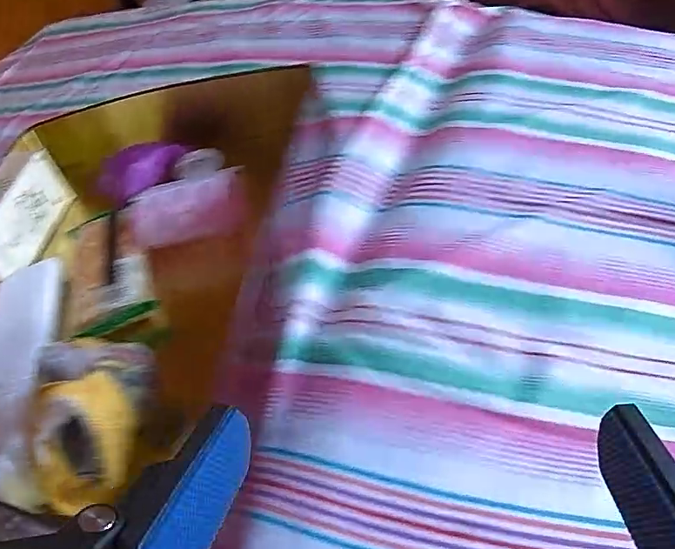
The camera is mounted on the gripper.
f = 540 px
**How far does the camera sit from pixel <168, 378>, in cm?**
Roughly 26.2 centimeters from the viewpoint.

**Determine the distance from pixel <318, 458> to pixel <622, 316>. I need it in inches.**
Roughly 6.0 inches.

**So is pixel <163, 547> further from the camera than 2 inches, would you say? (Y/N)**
Y

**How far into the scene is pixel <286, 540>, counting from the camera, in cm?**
Depth: 19.8 centimeters.

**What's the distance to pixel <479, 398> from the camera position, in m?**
I'd estimate 0.215 meters.

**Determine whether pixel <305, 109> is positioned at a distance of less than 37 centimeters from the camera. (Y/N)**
Y

